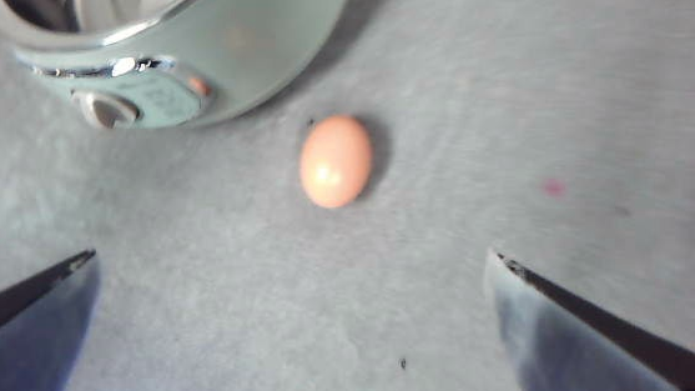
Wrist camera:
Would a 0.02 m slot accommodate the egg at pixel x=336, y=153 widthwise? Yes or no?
no
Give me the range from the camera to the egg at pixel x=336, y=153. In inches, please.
roughly 13 in
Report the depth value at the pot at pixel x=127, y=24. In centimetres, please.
roughly 29 cm
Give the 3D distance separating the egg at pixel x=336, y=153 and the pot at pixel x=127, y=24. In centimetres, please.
roughly 14 cm
